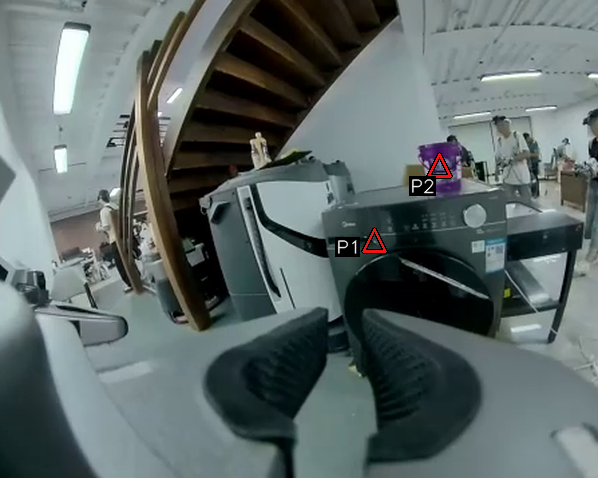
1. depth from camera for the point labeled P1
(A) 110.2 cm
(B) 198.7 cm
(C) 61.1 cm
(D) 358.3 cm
(C)
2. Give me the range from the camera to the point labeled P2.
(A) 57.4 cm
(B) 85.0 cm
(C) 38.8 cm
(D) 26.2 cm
(A)
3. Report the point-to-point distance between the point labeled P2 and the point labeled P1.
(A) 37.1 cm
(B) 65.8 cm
(A)
